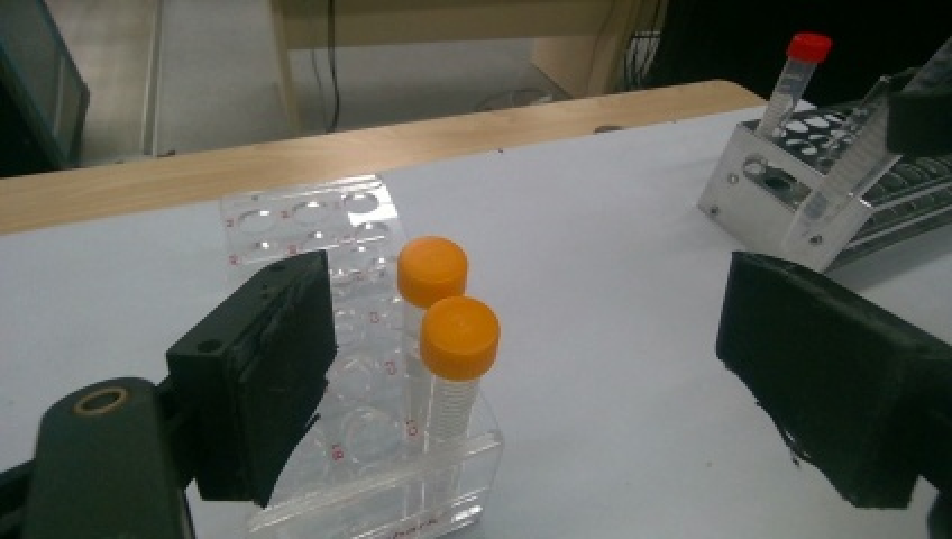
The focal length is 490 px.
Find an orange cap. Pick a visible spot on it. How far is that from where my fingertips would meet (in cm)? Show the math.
Where the fingertips would meet: pixel (518, 278), depth ≈ 11.2 cm
Orange cap: pixel (461, 322), depth ≈ 12.7 cm
Forward = object depth − fingertip depth = 12.7 − 11.2 = 1.5 cm
Right of the fingertips ≈ -1.4 cm
Down from the fingertips ≈ 1.2 cm
Straight-line distance = √(forward² + right² + down²) = √(1.5² + (-1.4)² + 1.2²) = 2.4 cm
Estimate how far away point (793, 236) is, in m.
0.32
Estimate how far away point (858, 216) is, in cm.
28.5
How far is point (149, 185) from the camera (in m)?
0.38
